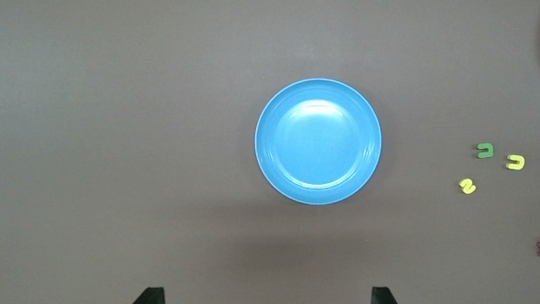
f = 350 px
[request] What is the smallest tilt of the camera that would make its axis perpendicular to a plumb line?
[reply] About 83°.
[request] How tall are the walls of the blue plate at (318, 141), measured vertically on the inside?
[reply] About 2 cm.
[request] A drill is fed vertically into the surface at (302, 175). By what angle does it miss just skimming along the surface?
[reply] About 87°.
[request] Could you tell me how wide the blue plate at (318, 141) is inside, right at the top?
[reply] About 18 cm.
